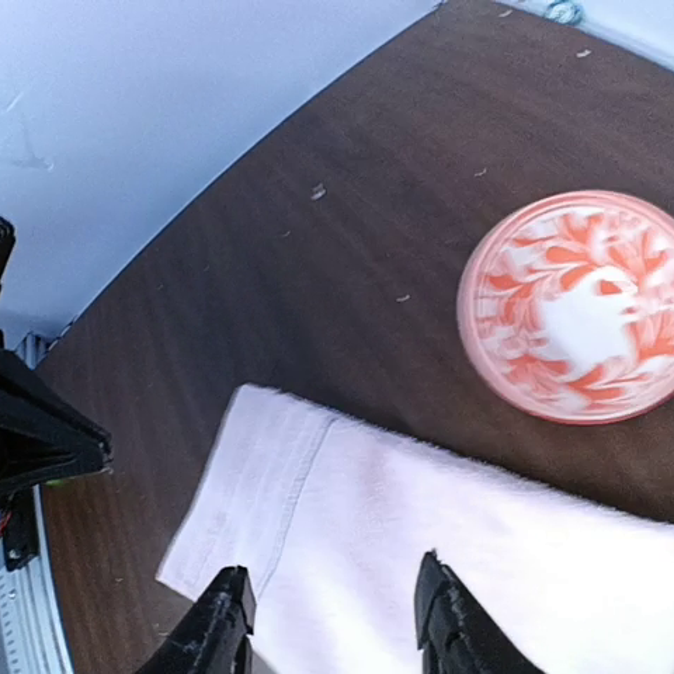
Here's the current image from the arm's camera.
So how far away from us is the red-and-white patterned bowl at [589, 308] in this picture? Round it.
Answer: 22cm
In the image from the wrist camera, what shift lines the gripper up on the red-and-white patterned bowl? Round it.
Answer: 13cm to the right and 1cm up
distance gripper fingertips→the pink towel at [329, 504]? Round it.
Answer: 17cm
